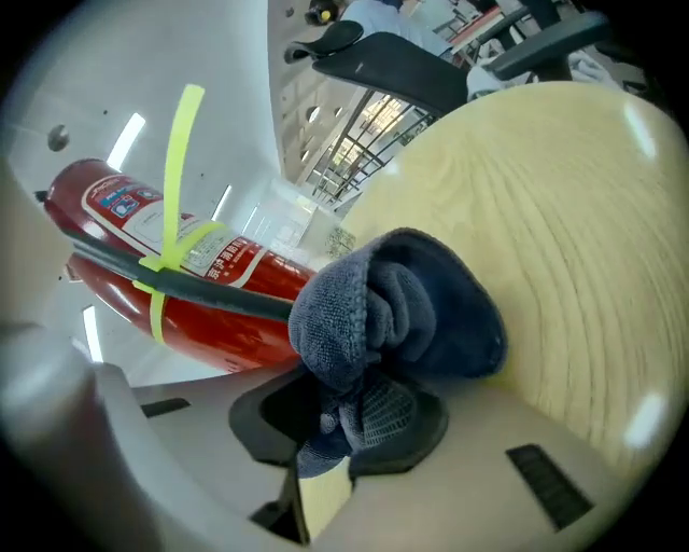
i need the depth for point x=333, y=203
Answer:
Point x=333, y=203 sits about 4.9m away.
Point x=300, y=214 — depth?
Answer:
About 4.8m.
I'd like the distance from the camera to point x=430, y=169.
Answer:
Somewhere near 0.2m.
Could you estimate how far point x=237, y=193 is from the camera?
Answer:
The camera is 4.2m from point x=237, y=193.
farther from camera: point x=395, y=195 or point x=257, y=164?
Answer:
Point x=257, y=164 is the farther one.
